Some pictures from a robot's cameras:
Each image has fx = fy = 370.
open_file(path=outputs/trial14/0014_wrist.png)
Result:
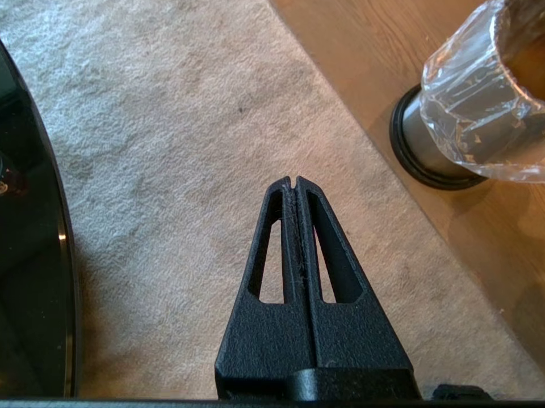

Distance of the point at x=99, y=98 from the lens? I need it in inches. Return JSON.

{"result_in": 29.0}

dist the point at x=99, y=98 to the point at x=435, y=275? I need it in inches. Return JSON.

{"result_in": 29.0}

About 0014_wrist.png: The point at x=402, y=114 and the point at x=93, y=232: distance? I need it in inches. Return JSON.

{"result_in": 25.0}

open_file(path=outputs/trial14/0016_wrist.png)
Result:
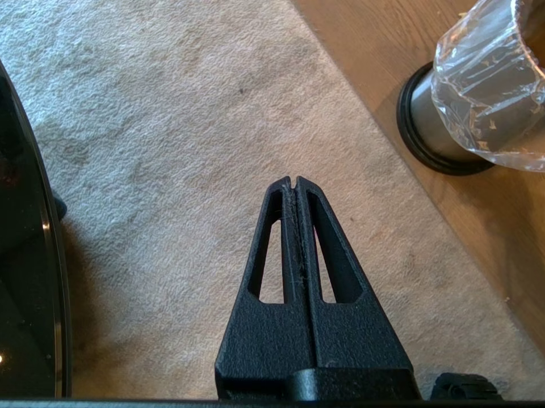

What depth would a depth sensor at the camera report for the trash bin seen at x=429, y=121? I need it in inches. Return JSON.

{"result_in": 26.4}

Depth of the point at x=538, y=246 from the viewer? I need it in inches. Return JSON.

{"result_in": 27.9}

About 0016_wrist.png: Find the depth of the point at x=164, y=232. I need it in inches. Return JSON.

{"result_in": 26.3}

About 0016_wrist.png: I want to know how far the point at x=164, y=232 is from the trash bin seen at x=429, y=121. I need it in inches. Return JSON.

{"result_in": 20.1}

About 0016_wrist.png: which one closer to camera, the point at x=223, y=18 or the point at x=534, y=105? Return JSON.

{"result": "point at x=534, y=105"}

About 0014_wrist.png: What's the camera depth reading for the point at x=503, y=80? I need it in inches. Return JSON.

{"result_in": 17.7}

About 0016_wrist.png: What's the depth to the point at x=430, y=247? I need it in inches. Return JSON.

{"result_in": 27.4}

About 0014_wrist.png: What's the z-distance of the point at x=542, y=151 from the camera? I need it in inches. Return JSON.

{"result_in": 17.4}

